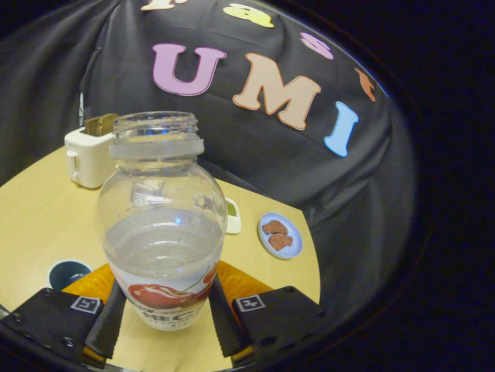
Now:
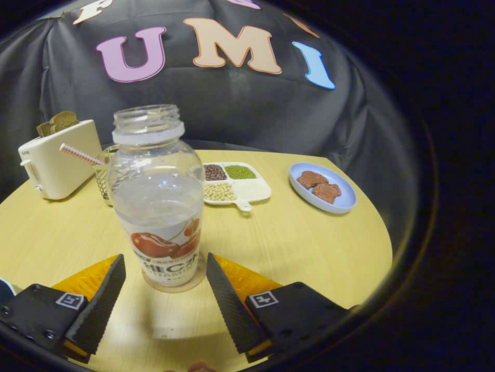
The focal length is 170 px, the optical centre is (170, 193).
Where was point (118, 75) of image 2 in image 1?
[162, 81]
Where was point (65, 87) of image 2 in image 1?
[109, 72]
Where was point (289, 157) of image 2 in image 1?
[269, 203]
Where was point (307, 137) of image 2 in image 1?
[295, 189]
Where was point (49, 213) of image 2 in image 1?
[77, 197]
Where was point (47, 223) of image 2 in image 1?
[76, 209]
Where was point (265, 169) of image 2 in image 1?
[245, 209]
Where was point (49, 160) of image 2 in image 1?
[91, 160]
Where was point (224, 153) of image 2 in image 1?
[222, 183]
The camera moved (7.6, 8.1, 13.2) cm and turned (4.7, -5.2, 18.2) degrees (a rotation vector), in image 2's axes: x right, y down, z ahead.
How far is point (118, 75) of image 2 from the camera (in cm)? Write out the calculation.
Same point in image 1: (162, 81)
Lens distortion: too large to triangulate
Depth ≈ 49.5 cm
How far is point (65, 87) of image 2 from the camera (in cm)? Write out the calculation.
Same point in image 1: (109, 72)
Lens distortion: too large to triangulate
Depth ≈ 53.7 cm
